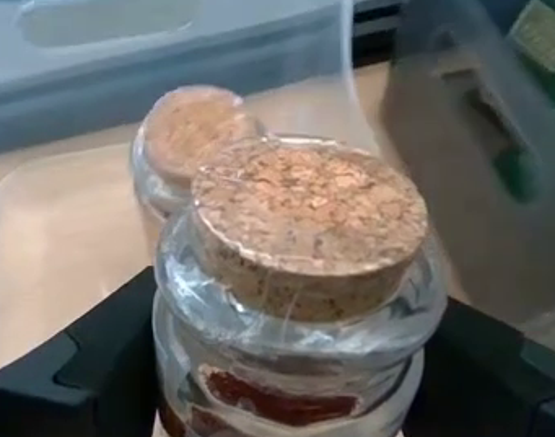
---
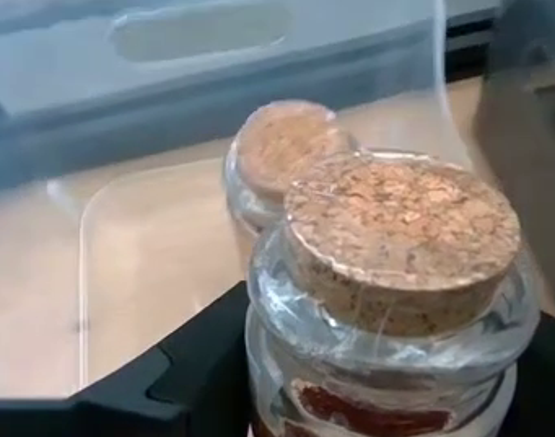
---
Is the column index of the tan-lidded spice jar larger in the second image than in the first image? Yes.
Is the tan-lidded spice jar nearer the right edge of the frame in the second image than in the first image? Yes.
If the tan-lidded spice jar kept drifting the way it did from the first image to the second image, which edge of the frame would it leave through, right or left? Right.
